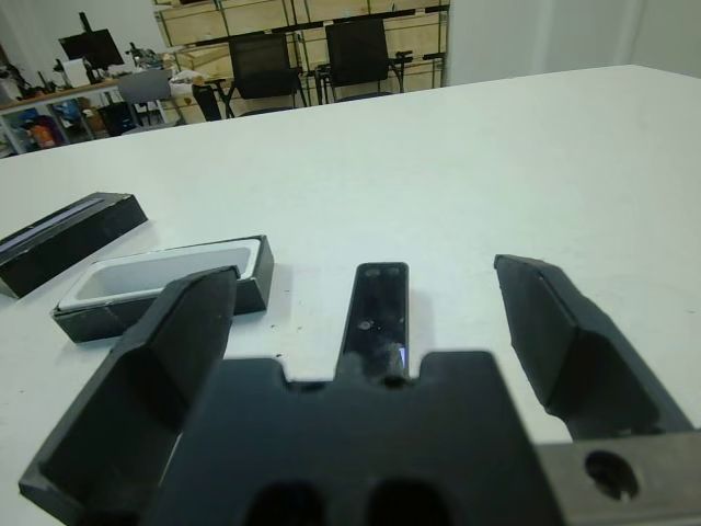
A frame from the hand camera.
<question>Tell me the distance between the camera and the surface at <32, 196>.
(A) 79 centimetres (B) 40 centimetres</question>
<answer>B</answer>
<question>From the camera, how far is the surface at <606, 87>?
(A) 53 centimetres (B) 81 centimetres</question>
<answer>A</answer>
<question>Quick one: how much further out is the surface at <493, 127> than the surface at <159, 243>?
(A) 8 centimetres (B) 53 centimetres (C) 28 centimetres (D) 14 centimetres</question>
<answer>D</answer>
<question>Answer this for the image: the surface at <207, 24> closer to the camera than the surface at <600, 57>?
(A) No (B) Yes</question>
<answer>A</answer>
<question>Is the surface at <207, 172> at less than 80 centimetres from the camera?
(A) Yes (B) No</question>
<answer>A</answer>
